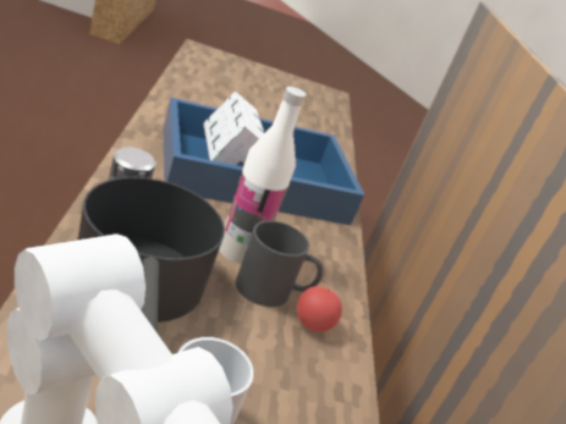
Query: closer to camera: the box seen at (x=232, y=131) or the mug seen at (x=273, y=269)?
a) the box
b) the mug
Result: b
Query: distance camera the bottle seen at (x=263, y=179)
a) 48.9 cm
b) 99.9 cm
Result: b
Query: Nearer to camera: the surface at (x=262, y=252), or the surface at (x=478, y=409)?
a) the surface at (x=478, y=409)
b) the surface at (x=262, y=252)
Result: b
